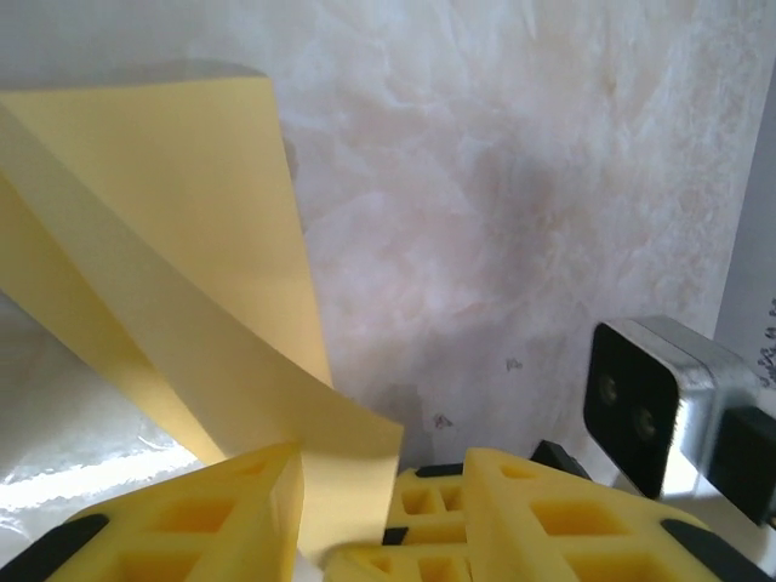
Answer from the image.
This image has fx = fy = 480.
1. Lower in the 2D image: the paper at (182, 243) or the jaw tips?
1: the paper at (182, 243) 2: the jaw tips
2
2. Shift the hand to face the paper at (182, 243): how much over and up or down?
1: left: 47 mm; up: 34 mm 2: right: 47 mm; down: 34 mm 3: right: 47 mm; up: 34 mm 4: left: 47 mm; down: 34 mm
1
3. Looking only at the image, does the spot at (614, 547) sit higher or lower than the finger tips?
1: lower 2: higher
1
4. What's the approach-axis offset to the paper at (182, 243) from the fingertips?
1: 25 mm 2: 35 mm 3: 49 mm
2
